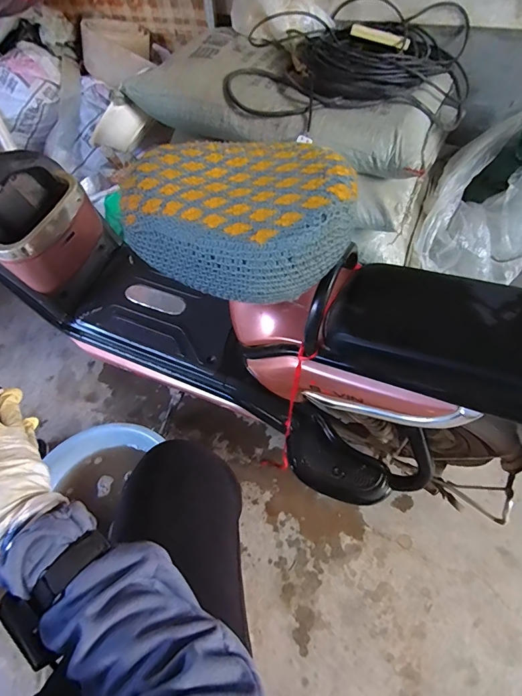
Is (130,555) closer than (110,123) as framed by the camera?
Yes

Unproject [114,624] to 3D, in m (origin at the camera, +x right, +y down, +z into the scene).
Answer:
(-0.114, 0.215, 0.306)

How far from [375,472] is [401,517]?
229mm

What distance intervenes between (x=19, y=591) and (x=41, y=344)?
103.9 cm

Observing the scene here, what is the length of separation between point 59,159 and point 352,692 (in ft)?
5.406

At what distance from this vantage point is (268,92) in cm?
98.1

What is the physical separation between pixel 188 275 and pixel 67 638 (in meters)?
0.365

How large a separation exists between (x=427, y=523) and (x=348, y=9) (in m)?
1.355

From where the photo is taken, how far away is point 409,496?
0.871 m

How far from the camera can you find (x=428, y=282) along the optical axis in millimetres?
517

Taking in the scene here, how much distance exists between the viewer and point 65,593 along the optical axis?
319mm

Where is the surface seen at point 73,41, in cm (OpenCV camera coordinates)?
(-63.0, -102.7, 132.3)

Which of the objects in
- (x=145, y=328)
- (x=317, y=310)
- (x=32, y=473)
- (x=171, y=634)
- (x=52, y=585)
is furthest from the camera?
(x=145, y=328)

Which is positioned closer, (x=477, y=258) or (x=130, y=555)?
(x=130, y=555)

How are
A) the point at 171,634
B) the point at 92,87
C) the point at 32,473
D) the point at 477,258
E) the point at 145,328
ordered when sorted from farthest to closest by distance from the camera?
the point at 92,87, the point at 477,258, the point at 145,328, the point at 32,473, the point at 171,634

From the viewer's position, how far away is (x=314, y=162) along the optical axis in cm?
44.0

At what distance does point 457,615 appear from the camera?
2.422 ft

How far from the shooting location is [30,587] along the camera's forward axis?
33.1cm

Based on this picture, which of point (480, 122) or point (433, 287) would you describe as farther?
point (480, 122)

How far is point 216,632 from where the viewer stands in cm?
30.6

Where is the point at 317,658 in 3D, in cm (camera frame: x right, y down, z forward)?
(10.3, 56.4, 71.6)

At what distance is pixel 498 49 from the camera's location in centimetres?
102.2

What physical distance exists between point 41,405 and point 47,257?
1.605ft
